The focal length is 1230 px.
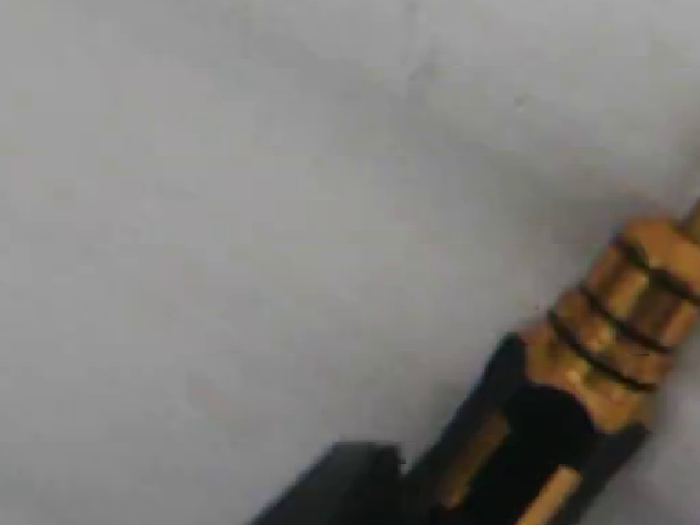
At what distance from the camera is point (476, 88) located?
136 mm

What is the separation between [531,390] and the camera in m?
0.129

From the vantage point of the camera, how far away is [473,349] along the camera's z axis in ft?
0.465

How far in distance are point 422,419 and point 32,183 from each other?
0.178 ft

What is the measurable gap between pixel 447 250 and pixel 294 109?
0.024 metres

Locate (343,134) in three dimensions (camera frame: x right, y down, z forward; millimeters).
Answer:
(-1, -15, 142)

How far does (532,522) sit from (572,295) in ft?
0.081

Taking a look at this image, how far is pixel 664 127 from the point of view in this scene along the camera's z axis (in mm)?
130

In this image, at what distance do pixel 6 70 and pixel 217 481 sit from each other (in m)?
0.055

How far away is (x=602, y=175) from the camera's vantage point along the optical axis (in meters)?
0.133

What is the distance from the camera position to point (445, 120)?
13.8 centimetres

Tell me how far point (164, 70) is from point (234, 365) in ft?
0.116

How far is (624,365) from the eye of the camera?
12.6cm

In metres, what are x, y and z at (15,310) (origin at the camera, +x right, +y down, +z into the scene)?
(-0.040, 0.006, 0.160)

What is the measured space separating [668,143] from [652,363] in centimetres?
2.4

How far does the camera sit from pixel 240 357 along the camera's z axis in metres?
0.152

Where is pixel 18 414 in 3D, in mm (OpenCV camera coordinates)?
(-40, 19, 163)

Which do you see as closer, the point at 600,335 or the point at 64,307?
the point at 600,335

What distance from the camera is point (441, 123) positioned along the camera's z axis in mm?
138

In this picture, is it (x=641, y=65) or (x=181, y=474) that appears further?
(x=181, y=474)

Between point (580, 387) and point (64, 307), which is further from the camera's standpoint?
point (64, 307)
